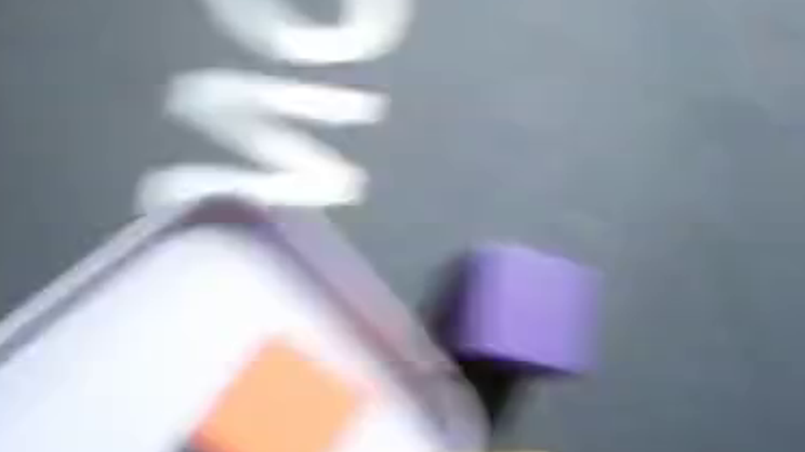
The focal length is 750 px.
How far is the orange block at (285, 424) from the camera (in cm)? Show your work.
Real span ≈ 2.1 cm
Edge pixels: (230, 387), (325, 451)
Span in the image = √((325 - 230)² + (451 - 387)²) = 115 px
Distance from the camera = focal length · real span / span in the image = 750 · 2.1 / 115 = 13.7 cm
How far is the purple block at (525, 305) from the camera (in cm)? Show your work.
Real span ≈ 2.6 cm
Edge pixels: (516, 364), (534, 248)
Span in the image = √((534 - 516)² + (364 - 248)²) = 117 px
Distance from the camera = focal length · real span / span in the image = 750 · 2.6 / 117 = 16.7 cm
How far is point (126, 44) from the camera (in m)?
0.150
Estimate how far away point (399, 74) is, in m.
0.172
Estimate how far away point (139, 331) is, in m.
0.145
